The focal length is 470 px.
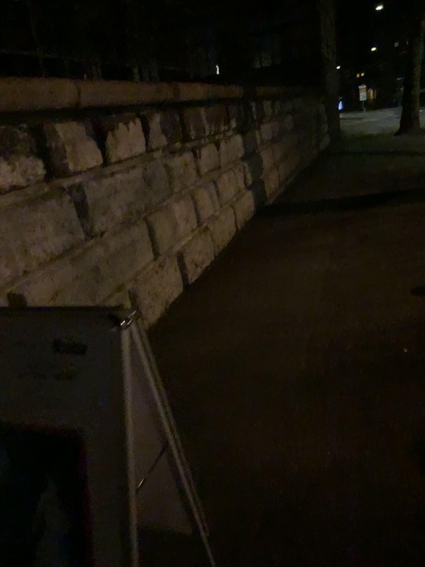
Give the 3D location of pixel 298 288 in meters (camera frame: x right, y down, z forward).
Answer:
(0.80, 0.10, 4.35)

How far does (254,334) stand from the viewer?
11.7 ft

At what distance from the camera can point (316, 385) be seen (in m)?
2.78

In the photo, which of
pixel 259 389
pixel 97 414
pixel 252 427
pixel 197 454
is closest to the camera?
pixel 97 414

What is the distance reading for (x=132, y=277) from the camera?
3715 millimetres

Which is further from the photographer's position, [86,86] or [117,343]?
[86,86]

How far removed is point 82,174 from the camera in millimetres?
3238

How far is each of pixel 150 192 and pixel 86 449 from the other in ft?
11.0

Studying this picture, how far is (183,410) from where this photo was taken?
8.83 ft

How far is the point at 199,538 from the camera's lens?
1.61 m

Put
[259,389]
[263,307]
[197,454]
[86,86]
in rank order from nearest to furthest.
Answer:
1. [197,454]
2. [259,389]
3. [86,86]
4. [263,307]

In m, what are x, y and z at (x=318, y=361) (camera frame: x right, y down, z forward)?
(0.69, 0.54, 3.05)

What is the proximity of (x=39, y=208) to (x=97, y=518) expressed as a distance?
2.12 meters

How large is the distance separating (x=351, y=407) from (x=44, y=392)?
190 cm

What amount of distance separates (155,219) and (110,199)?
716 millimetres

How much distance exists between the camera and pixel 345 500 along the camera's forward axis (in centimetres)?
193

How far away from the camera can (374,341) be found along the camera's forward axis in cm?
321

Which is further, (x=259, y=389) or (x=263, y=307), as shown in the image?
(x=263, y=307)

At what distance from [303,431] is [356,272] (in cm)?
251

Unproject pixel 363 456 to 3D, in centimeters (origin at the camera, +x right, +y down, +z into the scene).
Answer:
(69, 82, 216)

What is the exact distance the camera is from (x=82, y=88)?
3088 millimetres

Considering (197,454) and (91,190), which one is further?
(91,190)

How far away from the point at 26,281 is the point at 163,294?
176cm
